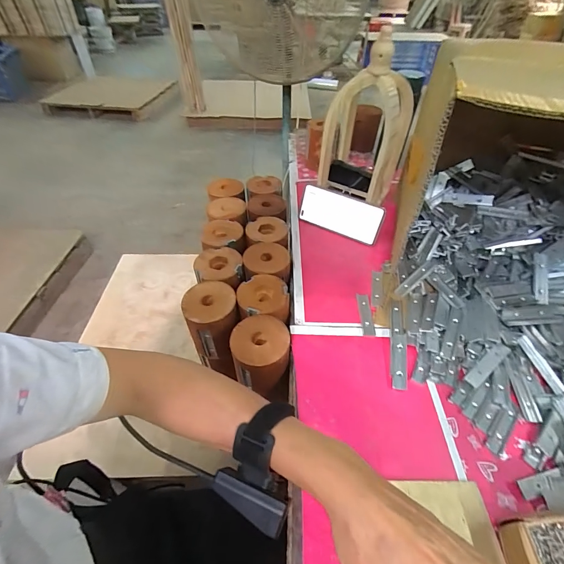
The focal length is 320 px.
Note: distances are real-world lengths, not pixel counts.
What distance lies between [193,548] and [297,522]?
0.493 ft

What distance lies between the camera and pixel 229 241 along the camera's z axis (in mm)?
567

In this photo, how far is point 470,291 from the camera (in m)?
0.476

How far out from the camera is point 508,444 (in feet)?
1.200

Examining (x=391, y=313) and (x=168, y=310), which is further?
(x=168, y=310)

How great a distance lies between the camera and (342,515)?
0.231m

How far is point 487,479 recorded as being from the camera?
34.0cm

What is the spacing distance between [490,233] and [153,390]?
0.558m

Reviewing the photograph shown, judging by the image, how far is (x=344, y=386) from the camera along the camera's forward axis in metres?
0.405

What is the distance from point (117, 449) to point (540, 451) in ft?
2.222

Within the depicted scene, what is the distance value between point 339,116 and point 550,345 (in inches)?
18.19

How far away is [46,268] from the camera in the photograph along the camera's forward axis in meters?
1.420

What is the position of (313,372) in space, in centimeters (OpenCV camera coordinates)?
(4.2, 12.0, 41.9)

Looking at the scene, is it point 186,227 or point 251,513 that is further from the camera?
point 186,227

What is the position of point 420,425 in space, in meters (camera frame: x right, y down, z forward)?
(0.165, 0.172, 0.376)

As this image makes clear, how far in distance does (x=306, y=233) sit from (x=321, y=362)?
11.53 inches

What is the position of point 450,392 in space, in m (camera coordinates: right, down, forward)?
(0.218, 0.143, 0.404)

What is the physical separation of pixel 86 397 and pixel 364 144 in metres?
0.848

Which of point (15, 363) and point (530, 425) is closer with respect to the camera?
point (15, 363)

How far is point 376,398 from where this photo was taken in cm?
39.6

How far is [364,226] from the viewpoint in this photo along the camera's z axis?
0.591 metres

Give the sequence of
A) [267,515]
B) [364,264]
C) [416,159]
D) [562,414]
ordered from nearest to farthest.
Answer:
1. [267,515]
2. [562,414]
3. [416,159]
4. [364,264]

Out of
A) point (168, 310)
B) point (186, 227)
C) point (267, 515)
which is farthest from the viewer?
point (186, 227)
